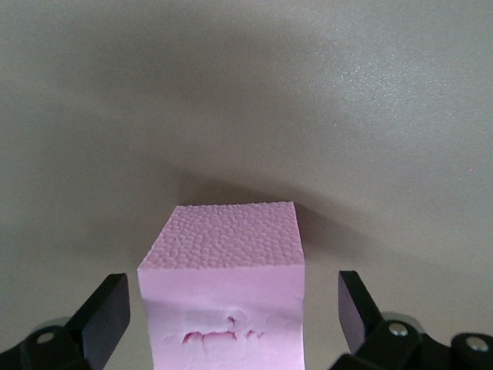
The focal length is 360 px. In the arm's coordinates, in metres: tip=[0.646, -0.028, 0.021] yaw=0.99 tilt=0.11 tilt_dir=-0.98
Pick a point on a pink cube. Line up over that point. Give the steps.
Pink cube: pixel (224, 286)
Going straight down, the gripper lands at: (233, 279)
Offset right in the picture ≈ 0.002 m
Offset up in the picture ≈ 0.025 m
Picture right, in the arm's axes = (cos(yaw), sin(yaw)) = (cos(0.99), sin(0.99)) = (0.549, 0.836)
Picture up, in the arm's axes = (-sin(yaw), cos(yaw)) = (-0.836, 0.549)
Move = offset right · picture right + offset up · picture up = 0.002 · (0.549, 0.836) + 0.025 · (-0.836, 0.549) = (-0.020, 0.015) m
Goal = tip + move = (0.646, -0.028) + (-0.020, 0.015) = (0.626, -0.013) m
Distance to move = √((-0.020)² + 0.015²) = 0.025 m
Already lined up (within 0.02 m)? 0.025 ≥ 0.02, so no
